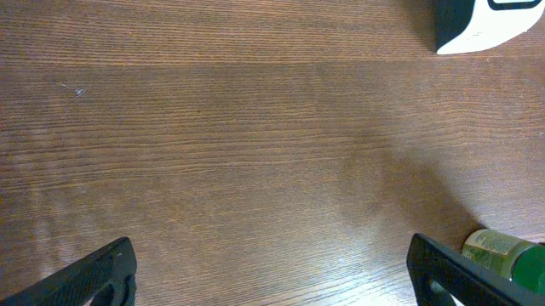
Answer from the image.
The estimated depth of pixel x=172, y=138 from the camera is 26.5 centimeters.
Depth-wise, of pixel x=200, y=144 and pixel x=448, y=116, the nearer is pixel x=200, y=144.
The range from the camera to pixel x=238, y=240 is 28.2 centimeters.
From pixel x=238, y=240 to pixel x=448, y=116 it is 28.9 centimeters.
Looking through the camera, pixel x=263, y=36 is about 28.3 centimeters away.
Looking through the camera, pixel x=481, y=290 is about 6.4 centimeters away.
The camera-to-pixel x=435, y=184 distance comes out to 33.5 centimeters.
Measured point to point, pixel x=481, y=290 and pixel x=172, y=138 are 25.2 centimeters apart.
